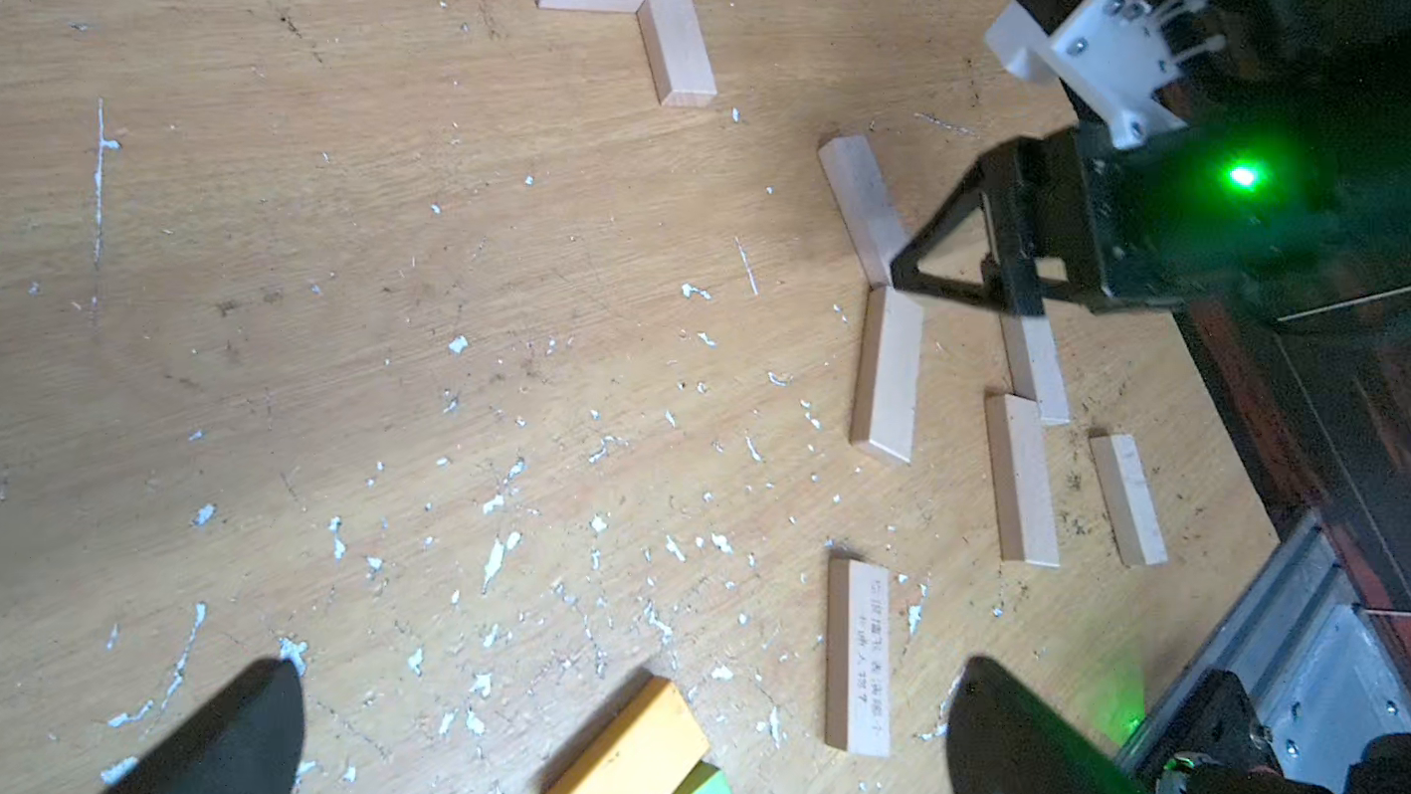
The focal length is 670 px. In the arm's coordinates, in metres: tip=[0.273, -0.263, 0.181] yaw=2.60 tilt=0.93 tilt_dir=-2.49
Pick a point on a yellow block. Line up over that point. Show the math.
Yellow block: pixel (623, 776)
Spot straight below the gripper: (394, 635)
Offset right in the picture ≈ 0.084 m
Offset up in the picture ≈ -0.045 m
Picture right, in the arm's axes = (cos(yaw), sin(yaw)) = (cos(2.60), sin(2.60)) = (-0.857, 0.516)
Picture up, in the arm's axes = (-sin(yaw), cos(yaw)) = (-0.516, -0.857)
Move = offset right × picture right + offset up × picture up = 0.084 × (-0.857, 0.516) + (-0.045) × (-0.516, -0.857) = (-0.049, 0.082) m
New position = tip + move = (0.273, -0.263) + (-0.049, 0.082) = (0.224, -0.181) m
Length of the move = √((-0.049)² + 0.082²) = 0.096 m
Lined up before moving (within 0.02 m)? 0.096 ≥ 0.02, so no
